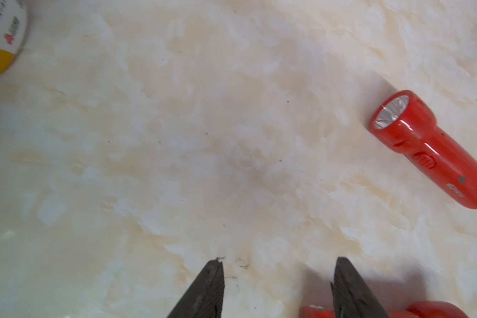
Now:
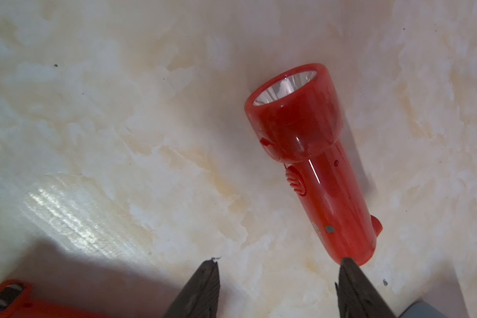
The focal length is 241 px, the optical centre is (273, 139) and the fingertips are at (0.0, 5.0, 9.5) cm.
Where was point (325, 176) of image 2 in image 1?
[439, 148]
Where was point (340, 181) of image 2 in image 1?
[449, 147]
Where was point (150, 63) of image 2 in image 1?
[316, 138]
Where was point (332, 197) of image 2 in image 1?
[449, 160]
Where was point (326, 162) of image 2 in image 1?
[435, 139]
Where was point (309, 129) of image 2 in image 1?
[419, 123]
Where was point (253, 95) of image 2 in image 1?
[371, 127]
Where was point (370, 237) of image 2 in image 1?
out of view
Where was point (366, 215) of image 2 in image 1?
out of view
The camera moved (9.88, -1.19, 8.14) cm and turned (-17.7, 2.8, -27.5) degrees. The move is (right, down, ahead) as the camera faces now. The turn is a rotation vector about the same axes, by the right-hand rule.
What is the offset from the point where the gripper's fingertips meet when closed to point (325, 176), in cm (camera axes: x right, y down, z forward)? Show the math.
In image 1: (439, 148)
Lens distortion: small
With the camera's turn undone = (439, 148) rotated by (17.7, -2.8, 27.5) degrees = (416, 147)
Parallax in x = 416 - 325 = 91 px
Pixels from centre = 416 - 273 = 143 px
Depth = (focal length · move right - pixels from centre · move ahead) / parallax = (241 · 9.88 - 143 · 8.14) / 91 = (2381.08 - 1164.02) / 91 = 1217.06 / 91 = 13.4 cm
Right of the camera ≈ 2.9 cm
Down from the camera ≈ 1.9 cm
Offset = (right, down, depth) - fingertips = (2.9, 1.9, 13.4) - (0.0, 5.0, 9.5) = (2.9, -3.1, 3.9) cm
Between the fingers? no
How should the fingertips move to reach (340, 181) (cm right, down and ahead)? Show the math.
In image 1: (449, 147)
Lens distortion: small
With the camera's turn undone = (449, 147) rotated by (17.7, -2.8, 27.5) degrees = (424, 151)
Parallax in x = 424 - 340 = 84 px
Pixels from centre = 424 - 273 = 151 px
Depth = (focal length · move right - pixels from centre · move ahead) / parallax = (241 · 9.88 - 151 · 8.14) / 84 = (2381.08 - 1229.14) / 84 = 1151.94 / 84 = 13.7 cm
Right of the camera ≈ 3.8 cm
Down from the camera ≈ 2.2 cm
Offset = (right, down, depth) - fingertips = (3.8, 2.2, 13.7) - (0.0, 5.0, 9.5) = (3.8, -2.8, 4.2) cm
Between the fingers? no
